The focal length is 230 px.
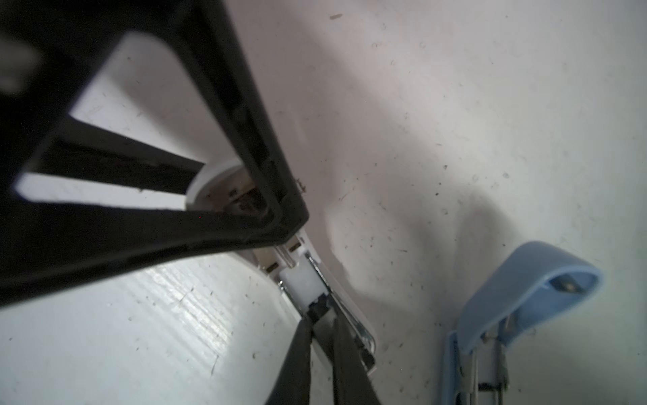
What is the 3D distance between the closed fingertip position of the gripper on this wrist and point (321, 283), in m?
0.017

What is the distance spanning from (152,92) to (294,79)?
7.2cm

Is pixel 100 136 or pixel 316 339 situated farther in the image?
pixel 316 339

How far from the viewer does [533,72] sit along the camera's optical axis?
0.154m

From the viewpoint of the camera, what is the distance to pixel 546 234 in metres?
0.138

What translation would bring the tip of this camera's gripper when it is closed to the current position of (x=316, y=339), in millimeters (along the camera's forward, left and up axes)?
(1, 2, -4)

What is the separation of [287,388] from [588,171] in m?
0.215

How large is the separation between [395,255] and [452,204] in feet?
0.148

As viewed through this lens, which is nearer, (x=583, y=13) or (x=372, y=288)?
(x=372, y=288)

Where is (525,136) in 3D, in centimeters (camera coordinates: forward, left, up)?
(14.5, -13.0, 3.7)

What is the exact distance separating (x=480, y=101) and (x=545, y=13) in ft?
0.302

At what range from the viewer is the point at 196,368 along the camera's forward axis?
102 mm

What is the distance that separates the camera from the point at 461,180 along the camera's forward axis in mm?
134

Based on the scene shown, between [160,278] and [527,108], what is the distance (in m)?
0.232

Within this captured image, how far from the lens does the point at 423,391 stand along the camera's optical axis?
0.378 ft

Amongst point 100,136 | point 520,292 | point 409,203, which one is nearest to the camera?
point 100,136

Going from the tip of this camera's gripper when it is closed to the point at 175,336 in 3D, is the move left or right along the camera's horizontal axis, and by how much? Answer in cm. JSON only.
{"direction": "left", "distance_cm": 6.5}

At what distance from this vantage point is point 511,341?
105mm

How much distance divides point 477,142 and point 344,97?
86 millimetres

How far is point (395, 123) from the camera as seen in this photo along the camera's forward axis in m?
0.132

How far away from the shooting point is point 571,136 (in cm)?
15.1

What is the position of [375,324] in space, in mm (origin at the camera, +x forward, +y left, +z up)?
(116, -27, -60)

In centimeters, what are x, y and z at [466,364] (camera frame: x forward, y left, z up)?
(10.6, -6.8, -7.3)

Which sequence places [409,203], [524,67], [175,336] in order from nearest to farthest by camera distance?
[175,336]
[409,203]
[524,67]

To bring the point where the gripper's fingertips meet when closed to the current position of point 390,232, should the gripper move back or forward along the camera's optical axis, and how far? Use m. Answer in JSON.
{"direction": "forward", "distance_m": 0.029}

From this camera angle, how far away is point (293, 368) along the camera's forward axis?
0.067 meters

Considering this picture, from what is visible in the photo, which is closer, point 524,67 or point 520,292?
point 520,292
